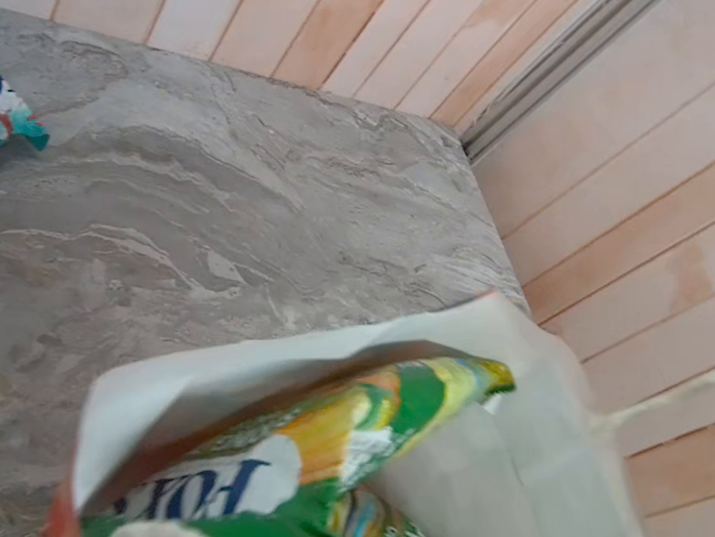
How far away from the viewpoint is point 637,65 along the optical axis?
2.383ft

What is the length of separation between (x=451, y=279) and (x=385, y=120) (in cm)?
21.0

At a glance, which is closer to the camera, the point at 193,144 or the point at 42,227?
the point at 42,227

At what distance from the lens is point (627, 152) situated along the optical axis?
739mm

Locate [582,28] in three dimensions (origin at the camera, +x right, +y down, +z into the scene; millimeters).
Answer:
(287, -285, 755)

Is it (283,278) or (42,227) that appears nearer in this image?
(42,227)

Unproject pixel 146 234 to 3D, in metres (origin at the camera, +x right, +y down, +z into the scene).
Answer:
(-0.161, -0.025, 0.485)

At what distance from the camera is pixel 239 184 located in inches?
22.20

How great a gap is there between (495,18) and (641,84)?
19.6 centimetres

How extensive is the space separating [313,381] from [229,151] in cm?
38.8

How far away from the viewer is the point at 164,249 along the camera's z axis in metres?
0.49

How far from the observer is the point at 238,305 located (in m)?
0.50

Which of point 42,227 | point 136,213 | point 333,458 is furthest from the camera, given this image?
point 136,213

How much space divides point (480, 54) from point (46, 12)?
47.6cm

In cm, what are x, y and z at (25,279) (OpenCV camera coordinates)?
(-21.6, 0.6, 41.7)

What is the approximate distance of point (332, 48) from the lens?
0.66 metres

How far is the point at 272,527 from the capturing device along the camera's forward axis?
186 mm

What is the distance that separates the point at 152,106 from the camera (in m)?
0.55

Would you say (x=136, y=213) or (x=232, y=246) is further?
(x=232, y=246)

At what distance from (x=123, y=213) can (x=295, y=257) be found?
0.15 m

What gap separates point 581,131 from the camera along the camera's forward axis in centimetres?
78.3

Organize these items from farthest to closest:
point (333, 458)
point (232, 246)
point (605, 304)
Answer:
point (605, 304) → point (232, 246) → point (333, 458)

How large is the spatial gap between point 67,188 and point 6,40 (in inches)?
5.02
